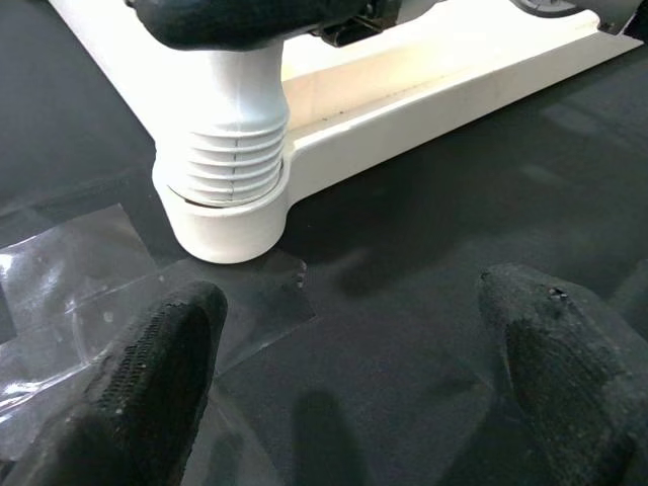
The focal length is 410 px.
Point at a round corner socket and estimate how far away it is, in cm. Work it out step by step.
Position in the image: (237, 233)
Endpoints: (166, 212), (285, 216)
Apparent span = sqrt((285 - 166)^2 + (216 - 212)^2) = 119 px
True span: about 4.7 cm
Depth = focal length * true span / apparent span = 410 * 4.7 / 119 = 16.2 cm
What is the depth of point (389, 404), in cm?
14.7
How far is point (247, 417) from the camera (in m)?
0.138
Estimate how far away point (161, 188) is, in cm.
15.0
